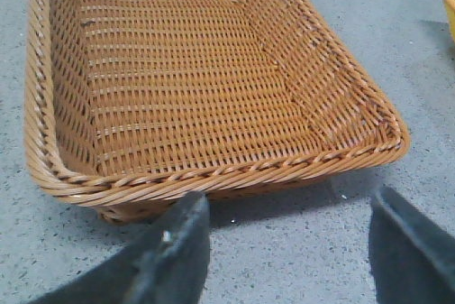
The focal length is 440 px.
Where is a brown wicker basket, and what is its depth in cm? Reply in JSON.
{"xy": [185, 69], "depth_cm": 40.2}
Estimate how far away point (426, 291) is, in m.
0.076
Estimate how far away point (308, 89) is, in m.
0.402
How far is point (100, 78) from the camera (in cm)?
36.3
